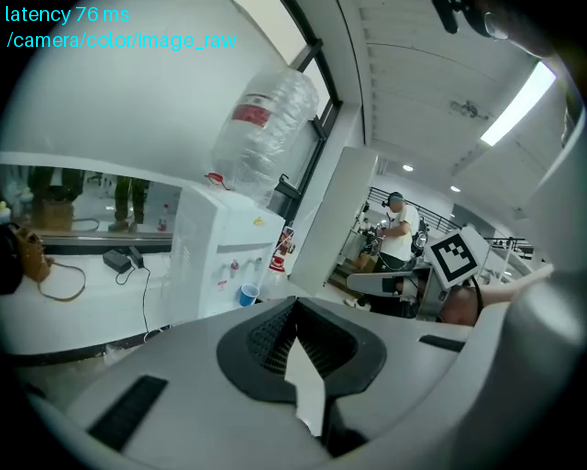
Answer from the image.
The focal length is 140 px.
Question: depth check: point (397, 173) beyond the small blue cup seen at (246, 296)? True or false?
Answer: True

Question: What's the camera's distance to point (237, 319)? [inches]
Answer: Seen from the camera, point (237, 319) lies at a depth of 2.8 inches.

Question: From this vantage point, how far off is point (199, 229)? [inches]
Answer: The camera is separated from point (199, 229) by 12.7 inches.

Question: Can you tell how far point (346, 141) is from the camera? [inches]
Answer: Point (346, 141) has a depth from the camera of 60.0 inches.

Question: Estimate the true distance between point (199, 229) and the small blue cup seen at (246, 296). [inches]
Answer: Measured in 3D, the distance from point (199, 229) to the small blue cup seen at (246, 296) is 12.6 inches.

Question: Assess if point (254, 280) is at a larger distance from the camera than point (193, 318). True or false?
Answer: True

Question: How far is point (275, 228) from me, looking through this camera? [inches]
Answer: Along the camera's viewing axis, point (275, 228) is 20.0 inches out.

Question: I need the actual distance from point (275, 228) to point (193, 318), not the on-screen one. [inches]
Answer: In the real scene, point (275, 228) and point (193, 318) are separated by 17.3 inches, point to point.

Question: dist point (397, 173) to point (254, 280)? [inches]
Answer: A string stretched from point (397, 173) to point (254, 280) would measure 328.2 inches.

